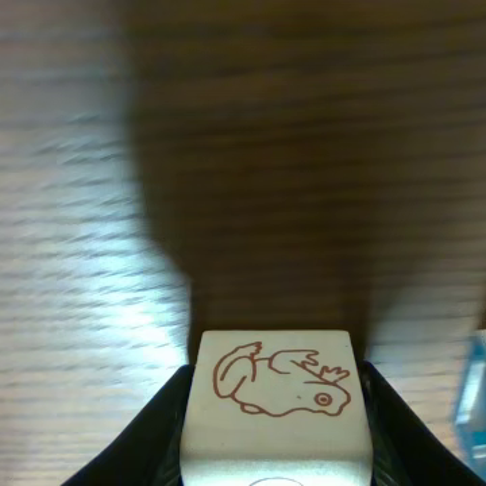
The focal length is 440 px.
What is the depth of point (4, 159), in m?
0.075
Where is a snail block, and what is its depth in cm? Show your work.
Location: (277, 424)
Opposite edges: (188, 408), (363, 408)
Size in pixels = 363 - 188 = 175 px
Real size ~ 3.0 cm
Depth = focal length * real size / size in pixels = 440 * 3.0 / 175 = 7.5 cm
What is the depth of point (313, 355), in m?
0.085
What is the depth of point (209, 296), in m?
0.088
